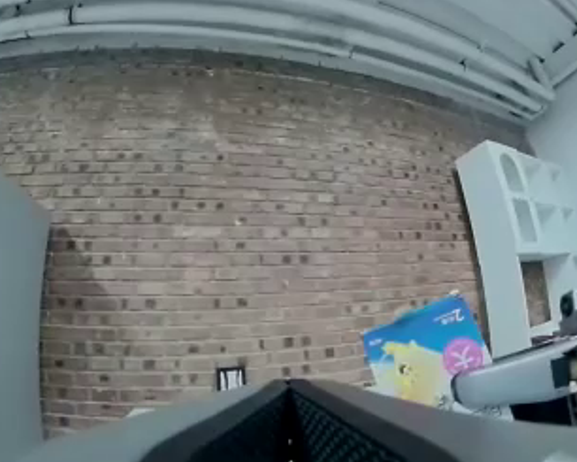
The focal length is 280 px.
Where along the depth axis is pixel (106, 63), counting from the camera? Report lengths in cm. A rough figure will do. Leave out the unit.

127

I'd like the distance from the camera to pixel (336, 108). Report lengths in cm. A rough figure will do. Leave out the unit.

155

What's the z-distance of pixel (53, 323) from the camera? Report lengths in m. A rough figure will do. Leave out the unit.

0.88

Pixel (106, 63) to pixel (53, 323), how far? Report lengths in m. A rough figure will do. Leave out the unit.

1.34

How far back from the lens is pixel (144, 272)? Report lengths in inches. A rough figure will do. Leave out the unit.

41

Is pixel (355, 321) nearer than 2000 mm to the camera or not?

Yes

